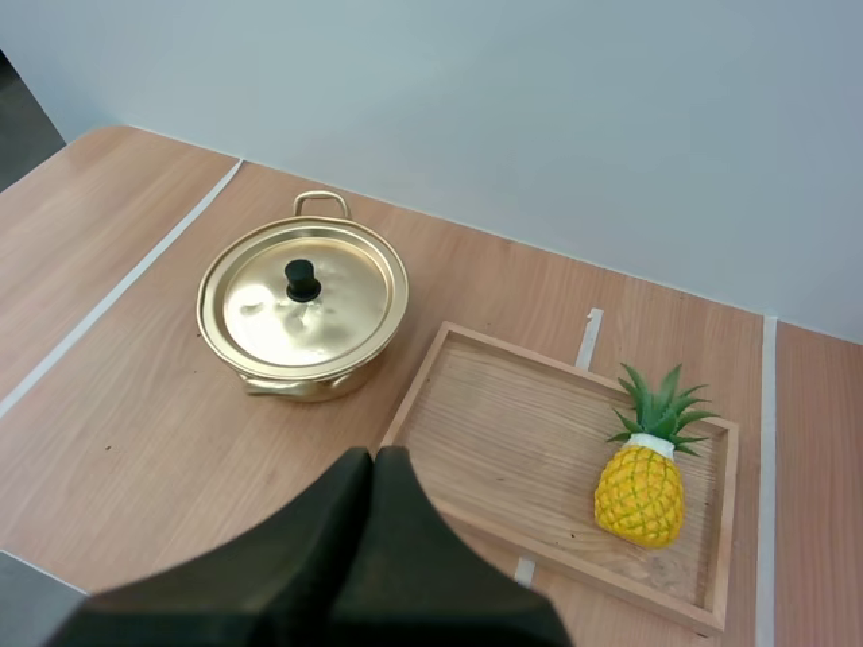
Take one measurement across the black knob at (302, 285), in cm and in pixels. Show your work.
Actual span ≈ 3.2 cm
Endpoints: (302, 260), (302, 301)
Span in the image = 301 − 260 = 41 px
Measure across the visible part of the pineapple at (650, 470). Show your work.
Actual span ≈ 12.8 cm
Endpoints: (635, 543), (672, 370)
Span in the image = √((672 − 635)² + (543 − 370)²) = 177 px
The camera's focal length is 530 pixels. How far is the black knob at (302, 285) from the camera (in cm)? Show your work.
Depth = focal length × actual span ÷ span in the image = 530 × 3.2 ÷ 41 = 41.4 cm
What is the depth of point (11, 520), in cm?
38.5
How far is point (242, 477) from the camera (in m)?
0.410
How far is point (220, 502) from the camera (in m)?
0.398
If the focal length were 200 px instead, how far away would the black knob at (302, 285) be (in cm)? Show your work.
Depth = focal length × actual span ÷ span in the image = 200 × 3.2 ÷ 41 = 15.6 cm
